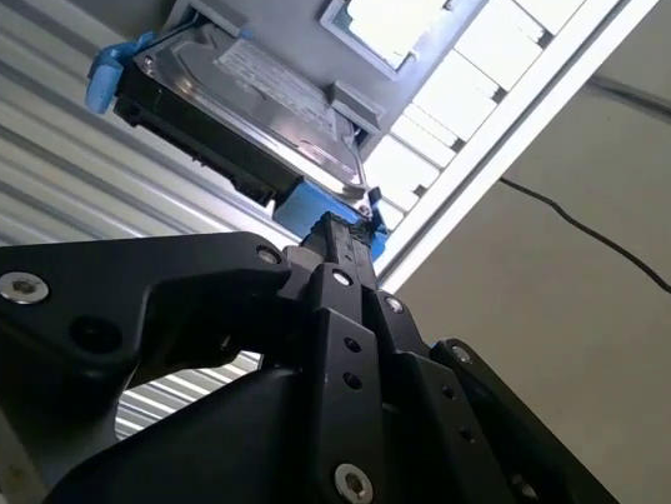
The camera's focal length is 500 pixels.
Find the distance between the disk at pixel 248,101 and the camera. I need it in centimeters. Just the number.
19.7
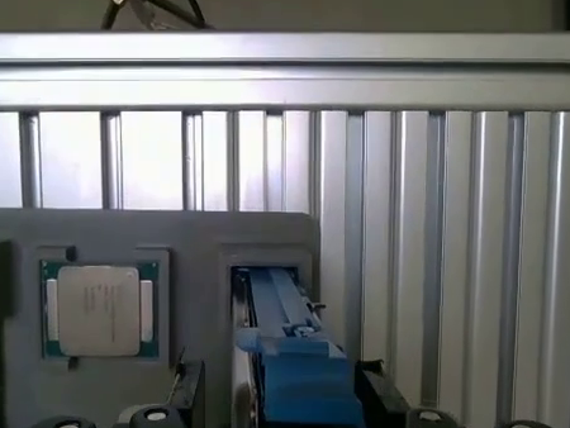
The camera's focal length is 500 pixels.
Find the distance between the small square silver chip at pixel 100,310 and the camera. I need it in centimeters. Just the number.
22.2
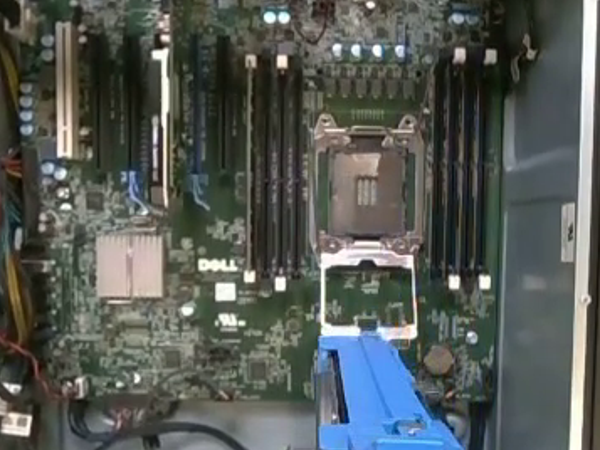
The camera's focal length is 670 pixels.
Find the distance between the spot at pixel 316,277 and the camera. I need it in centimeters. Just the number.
46.2
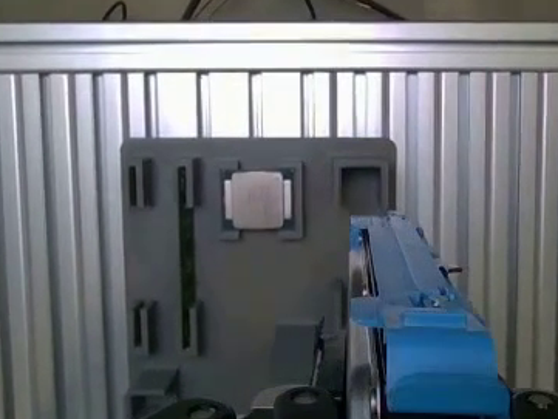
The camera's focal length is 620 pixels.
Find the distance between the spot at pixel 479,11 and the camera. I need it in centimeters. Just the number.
121.6
